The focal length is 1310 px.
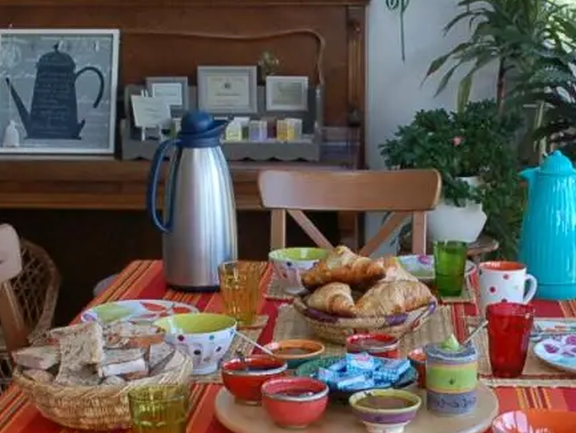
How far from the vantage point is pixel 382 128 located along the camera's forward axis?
13.9 feet

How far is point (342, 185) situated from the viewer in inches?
115

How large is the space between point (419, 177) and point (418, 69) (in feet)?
4.46

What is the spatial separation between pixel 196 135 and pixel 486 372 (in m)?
0.74

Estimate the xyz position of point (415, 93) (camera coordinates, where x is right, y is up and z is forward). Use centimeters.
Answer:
(41, 39, 423)

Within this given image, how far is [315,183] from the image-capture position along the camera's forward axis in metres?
2.92

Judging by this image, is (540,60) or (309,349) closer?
(309,349)

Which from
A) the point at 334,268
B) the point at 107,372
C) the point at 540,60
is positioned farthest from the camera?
the point at 540,60

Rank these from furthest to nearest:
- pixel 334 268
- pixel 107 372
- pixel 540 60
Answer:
pixel 540 60, pixel 334 268, pixel 107 372

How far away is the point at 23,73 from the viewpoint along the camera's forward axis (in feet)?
13.4

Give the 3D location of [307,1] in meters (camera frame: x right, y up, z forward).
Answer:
(0.06, 0.64, 4.02)

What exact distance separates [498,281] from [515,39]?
6.22ft

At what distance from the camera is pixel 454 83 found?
420 cm

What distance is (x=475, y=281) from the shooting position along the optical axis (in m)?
2.26

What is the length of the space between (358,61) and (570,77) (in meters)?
0.69

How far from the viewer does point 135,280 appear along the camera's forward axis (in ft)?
7.87

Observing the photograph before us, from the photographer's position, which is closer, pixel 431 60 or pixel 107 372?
pixel 107 372

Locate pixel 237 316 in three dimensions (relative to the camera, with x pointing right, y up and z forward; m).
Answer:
(-0.08, -0.16, 2.05)

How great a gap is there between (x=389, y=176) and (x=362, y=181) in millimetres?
61

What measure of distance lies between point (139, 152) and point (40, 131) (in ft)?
1.10

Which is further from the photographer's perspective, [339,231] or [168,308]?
[339,231]

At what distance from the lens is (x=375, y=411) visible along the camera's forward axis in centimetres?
144

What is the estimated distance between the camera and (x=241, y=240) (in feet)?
13.7
